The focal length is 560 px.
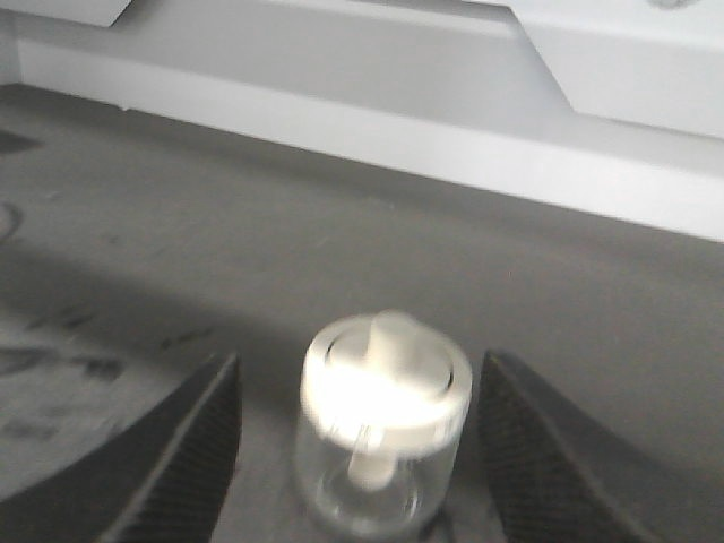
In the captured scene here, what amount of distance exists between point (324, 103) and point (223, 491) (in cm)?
78.2

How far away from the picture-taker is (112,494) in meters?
0.067

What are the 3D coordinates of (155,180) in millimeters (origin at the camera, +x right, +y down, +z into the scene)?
(-252, -89, 678)

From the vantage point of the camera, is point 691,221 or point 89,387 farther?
point 691,221

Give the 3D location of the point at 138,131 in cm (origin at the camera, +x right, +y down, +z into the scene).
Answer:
(-34.1, -18.4, 85.0)

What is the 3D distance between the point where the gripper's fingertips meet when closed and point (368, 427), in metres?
0.138

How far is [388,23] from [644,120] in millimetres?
349

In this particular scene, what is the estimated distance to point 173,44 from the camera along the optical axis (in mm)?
890

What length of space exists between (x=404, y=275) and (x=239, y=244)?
6.51 inches

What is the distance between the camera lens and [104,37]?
3.058 ft

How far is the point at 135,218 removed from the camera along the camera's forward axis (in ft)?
1.885

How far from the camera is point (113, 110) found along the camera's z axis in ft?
3.100

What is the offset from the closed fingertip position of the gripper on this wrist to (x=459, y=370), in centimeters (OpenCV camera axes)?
(4.8, 2.8, 15.9)

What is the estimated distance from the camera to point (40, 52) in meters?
0.994

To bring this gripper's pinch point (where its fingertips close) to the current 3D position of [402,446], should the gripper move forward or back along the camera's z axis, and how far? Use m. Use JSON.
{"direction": "forward", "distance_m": 0.131}

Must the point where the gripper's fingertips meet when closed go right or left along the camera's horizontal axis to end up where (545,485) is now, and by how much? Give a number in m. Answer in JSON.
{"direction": "right", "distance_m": 0.027}

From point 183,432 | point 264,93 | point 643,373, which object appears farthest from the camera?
point 264,93

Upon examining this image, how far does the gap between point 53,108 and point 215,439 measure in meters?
0.983

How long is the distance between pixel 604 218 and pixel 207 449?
0.737m

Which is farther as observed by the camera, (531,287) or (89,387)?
(531,287)

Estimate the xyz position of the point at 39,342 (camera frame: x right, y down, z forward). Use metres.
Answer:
(-0.221, 0.060, 0.382)

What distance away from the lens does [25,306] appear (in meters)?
0.418

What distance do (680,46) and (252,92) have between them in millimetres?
582

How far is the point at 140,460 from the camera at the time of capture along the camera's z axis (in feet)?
0.247

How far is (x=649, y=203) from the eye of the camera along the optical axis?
0.731 meters

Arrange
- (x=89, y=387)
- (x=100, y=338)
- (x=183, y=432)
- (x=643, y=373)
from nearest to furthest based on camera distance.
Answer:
(x=183, y=432) → (x=89, y=387) → (x=100, y=338) → (x=643, y=373)
